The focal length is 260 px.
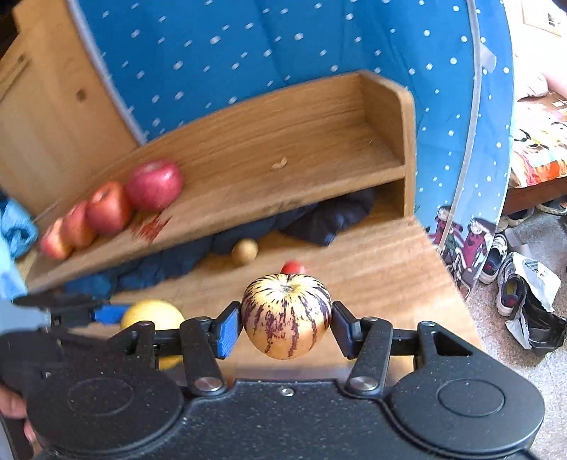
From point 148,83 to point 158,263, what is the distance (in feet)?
0.716

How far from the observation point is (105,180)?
0.299m

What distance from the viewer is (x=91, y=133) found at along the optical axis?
263mm

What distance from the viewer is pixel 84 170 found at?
302 mm

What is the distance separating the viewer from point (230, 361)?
0.215m

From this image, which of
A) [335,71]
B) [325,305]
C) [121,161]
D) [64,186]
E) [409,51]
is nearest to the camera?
[325,305]

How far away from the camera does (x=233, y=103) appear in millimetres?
274

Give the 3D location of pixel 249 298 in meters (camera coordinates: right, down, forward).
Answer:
(-0.018, 0.027, 0.126)

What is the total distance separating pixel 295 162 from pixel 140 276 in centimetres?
23.9

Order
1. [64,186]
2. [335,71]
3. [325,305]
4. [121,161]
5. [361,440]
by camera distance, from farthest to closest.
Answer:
[64,186] → [121,161] → [335,71] → [325,305] → [361,440]

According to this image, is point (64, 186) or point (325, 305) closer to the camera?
point (325, 305)

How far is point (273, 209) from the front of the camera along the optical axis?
0.246m

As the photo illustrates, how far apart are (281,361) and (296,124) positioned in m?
0.252

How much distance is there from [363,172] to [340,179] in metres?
0.024

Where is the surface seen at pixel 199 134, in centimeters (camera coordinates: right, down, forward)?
(-10.3, -12.9, 28.2)

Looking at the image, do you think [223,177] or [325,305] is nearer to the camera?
[325,305]

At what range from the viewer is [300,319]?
11.7cm

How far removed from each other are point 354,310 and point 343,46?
277 mm

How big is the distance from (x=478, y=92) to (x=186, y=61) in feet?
1.073

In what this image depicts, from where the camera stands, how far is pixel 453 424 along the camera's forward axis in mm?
37

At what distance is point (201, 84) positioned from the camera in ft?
0.808

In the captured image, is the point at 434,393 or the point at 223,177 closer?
the point at 434,393

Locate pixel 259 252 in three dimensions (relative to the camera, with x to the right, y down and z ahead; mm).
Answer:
(-31, 10, 299)
